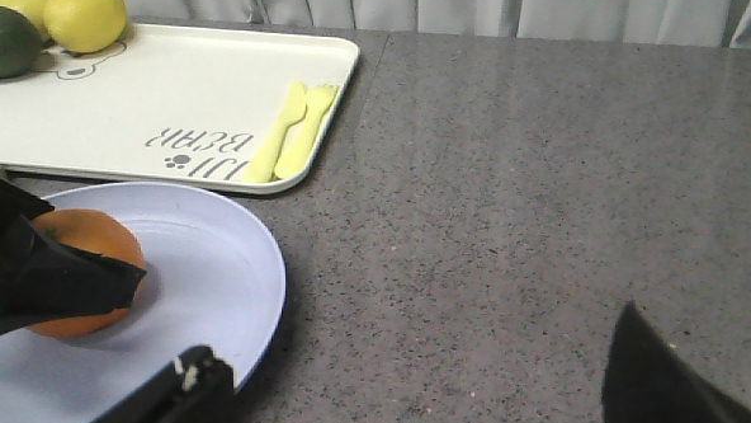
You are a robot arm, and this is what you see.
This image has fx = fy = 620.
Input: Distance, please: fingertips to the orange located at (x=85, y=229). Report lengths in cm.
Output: 28.7 cm
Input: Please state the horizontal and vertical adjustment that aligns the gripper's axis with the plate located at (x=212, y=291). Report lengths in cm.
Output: Left by 12.1 cm, down by 10.9 cm
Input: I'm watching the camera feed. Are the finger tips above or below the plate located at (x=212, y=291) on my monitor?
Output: Below
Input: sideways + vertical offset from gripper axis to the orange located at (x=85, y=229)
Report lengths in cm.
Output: Left by 17.7 cm, down by 5.7 cm
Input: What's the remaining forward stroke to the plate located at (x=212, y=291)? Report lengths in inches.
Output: 9.7 in
